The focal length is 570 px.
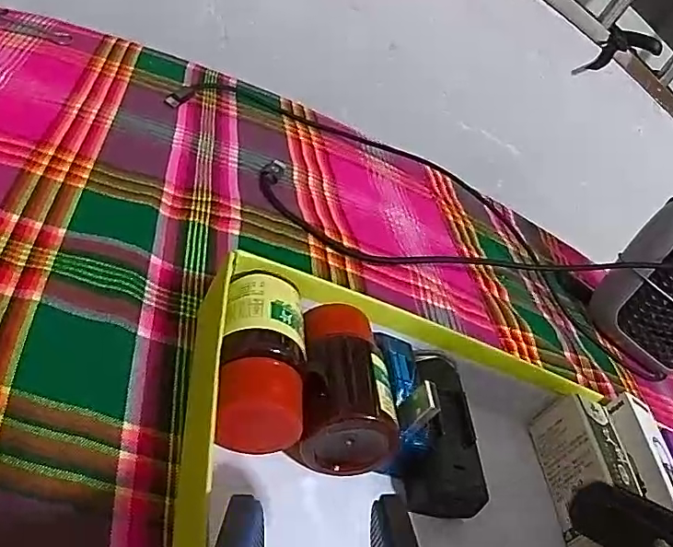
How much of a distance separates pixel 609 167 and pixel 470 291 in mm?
532

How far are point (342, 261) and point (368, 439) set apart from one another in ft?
0.437

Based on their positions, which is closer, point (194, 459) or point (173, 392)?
point (194, 459)

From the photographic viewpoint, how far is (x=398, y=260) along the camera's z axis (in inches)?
12.20

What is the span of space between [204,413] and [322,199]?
213mm

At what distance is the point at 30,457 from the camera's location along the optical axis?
134mm

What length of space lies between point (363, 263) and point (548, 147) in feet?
1.699

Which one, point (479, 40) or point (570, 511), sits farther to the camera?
point (479, 40)

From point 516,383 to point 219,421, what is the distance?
146mm

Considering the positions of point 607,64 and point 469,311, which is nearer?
point 469,311

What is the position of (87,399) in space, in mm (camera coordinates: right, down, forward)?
(-76, 37, 158)

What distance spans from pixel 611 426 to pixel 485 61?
49.6 centimetres

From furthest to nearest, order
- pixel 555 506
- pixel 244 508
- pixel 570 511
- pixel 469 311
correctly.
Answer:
pixel 469 311
pixel 555 506
pixel 570 511
pixel 244 508

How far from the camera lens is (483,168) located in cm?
71.2

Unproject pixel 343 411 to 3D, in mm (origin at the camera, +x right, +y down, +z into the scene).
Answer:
(2, 41, 165)

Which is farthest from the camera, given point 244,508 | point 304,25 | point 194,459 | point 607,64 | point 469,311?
point 607,64

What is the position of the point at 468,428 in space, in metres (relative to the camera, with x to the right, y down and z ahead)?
(0.050, 0.057, 0.203)

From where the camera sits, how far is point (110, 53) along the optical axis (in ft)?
1.172

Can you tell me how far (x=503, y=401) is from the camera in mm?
249

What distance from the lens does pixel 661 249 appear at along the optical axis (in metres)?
0.383

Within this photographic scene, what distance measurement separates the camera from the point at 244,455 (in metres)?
0.169

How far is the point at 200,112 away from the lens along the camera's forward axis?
347mm

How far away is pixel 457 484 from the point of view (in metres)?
0.181
